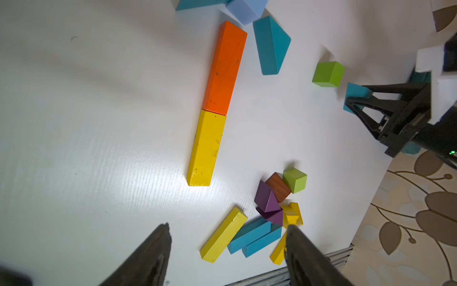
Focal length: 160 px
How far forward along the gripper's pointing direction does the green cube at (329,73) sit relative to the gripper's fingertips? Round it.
Something like 0.20 m.
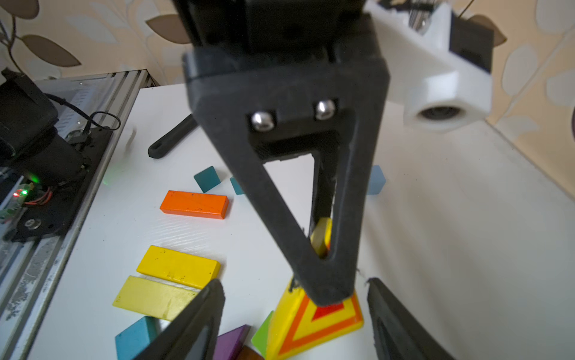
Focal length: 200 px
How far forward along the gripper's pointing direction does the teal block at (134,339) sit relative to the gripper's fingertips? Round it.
Something like 0.05 m.
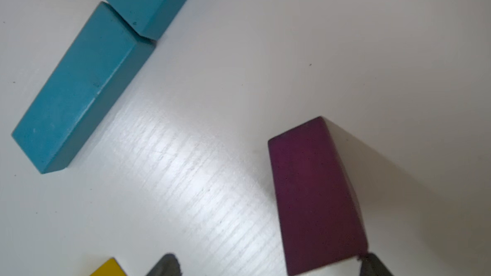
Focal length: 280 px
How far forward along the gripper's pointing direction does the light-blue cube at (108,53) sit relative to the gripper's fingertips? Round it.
Something like 0.07 m.
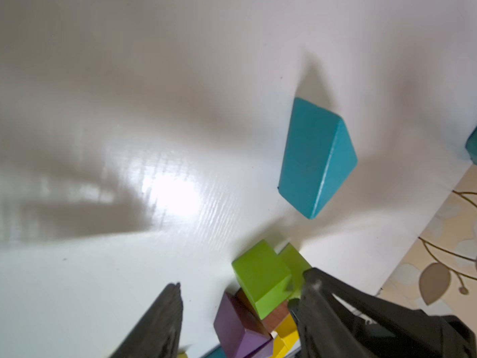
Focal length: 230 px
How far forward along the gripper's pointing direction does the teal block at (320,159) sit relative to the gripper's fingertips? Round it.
Something like 0.04 m.
